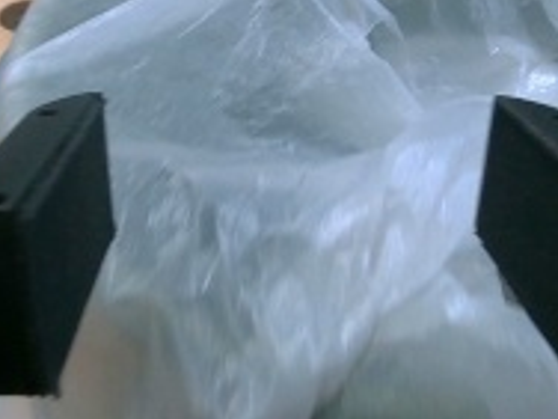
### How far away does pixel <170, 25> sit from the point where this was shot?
about 0.177 m

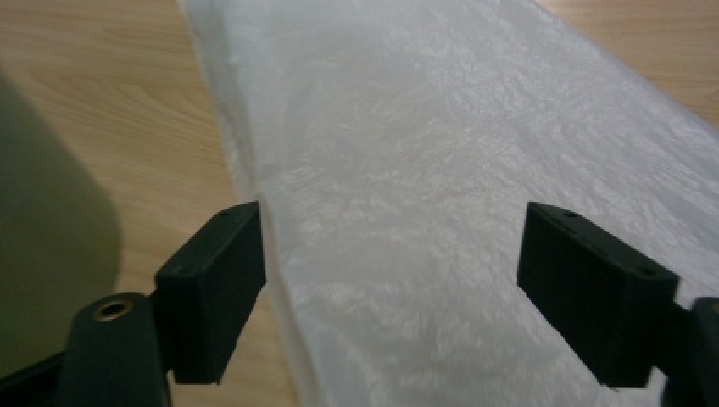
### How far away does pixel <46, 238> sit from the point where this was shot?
about 0.122 m

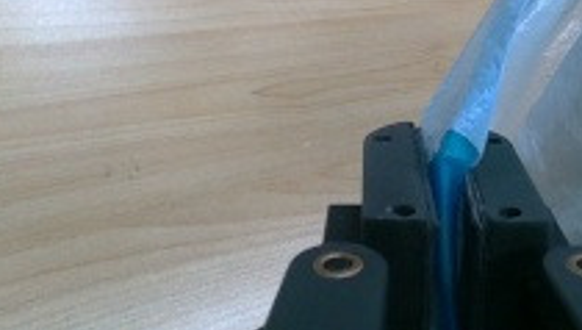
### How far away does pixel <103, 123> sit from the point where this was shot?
about 0.272 m

